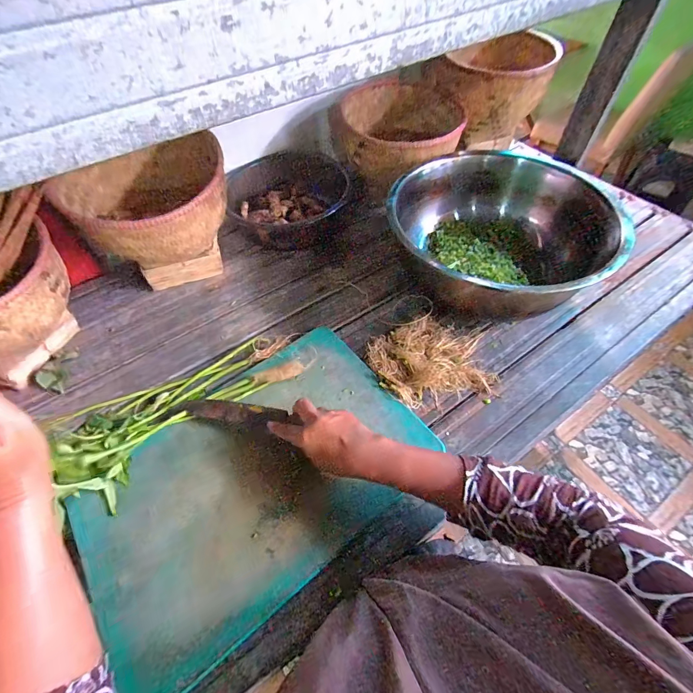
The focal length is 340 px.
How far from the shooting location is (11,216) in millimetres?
481

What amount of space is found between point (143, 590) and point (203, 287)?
50.3 centimetres

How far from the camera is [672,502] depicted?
4.491 feet

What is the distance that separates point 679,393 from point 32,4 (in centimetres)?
231.7

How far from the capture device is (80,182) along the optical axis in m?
0.58

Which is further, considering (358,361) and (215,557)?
(358,361)

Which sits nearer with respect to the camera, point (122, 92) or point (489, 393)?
point (122, 92)

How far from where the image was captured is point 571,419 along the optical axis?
1519mm

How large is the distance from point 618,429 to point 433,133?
4.887ft

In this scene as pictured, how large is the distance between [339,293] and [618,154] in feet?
7.41

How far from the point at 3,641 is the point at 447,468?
37.9 centimetres

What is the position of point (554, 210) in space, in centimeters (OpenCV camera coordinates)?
(38.4, -25.0, 63.5)

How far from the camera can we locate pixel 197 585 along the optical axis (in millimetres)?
403

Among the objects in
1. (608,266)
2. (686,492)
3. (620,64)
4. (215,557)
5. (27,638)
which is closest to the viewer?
(27,638)

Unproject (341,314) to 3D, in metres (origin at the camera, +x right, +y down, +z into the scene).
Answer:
(-0.008, -0.059, 0.638)

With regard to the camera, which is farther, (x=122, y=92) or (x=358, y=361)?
(x=358, y=361)

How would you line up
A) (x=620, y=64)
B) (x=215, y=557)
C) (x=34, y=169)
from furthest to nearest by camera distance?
(x=620, y=64), (x=215, y=557), (x=34, y=169)

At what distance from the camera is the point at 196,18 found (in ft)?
0.60

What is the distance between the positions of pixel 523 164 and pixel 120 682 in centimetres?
90.3

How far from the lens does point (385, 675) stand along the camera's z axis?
202 millimetres

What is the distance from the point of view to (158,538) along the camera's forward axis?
1.391ft

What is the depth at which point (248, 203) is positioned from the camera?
0.78 meters

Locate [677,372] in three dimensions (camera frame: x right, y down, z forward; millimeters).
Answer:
(1683, 131, 1750)
